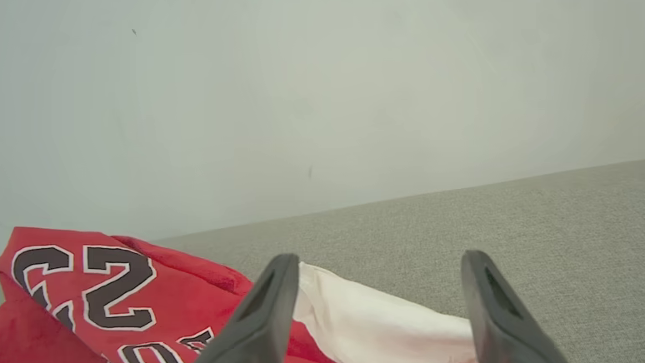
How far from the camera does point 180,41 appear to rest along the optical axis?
0.652 meters

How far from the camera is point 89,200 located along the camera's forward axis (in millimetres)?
763

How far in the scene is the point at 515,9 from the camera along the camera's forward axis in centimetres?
54.7

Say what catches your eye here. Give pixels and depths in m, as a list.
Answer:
- jersey (112, 356): 0.243 m

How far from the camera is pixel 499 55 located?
567 millimetres

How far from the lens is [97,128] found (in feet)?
2.357

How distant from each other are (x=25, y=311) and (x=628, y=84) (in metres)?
0.715

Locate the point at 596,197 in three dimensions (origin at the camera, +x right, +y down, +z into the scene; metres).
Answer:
(0.260, 0.011, 0.354)

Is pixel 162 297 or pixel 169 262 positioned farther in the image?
pixel 169 262

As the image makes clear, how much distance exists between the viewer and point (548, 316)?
225mm

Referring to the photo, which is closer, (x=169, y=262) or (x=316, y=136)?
(x=169, y=262)

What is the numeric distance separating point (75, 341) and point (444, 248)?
0.275m

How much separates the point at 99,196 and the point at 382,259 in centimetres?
59.3

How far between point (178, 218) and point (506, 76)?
0.571 m

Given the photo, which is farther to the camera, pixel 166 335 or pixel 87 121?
pixel 87 121

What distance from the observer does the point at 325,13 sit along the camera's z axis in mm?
602

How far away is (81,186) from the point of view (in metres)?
0.758

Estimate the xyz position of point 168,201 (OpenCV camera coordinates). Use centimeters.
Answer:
(-25.1, 3.7, 73.7)
